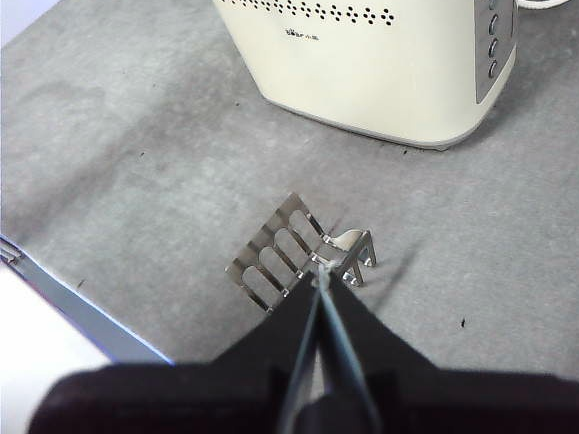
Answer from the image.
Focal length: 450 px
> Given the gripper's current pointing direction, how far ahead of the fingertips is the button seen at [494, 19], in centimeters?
The fingertips would draw even with the button seen at [494, 19] after a forward move of 23.0 centimeters.
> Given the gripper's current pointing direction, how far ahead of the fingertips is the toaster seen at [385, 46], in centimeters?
The fingertips would draw even with the toaster seen at [385, 46] after a forward move of 21.6 centimeters.
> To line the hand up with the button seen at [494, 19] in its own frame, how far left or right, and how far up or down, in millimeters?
The alignment correction needed for the button seen at [494, 19] in the gripper's frame is 119 millimeters to the right and 71 millimeters up.
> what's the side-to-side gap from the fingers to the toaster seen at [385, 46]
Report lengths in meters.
To line the gripper up with the toaster seen at [385, 46], it needs to move 0.041 meters to the right.
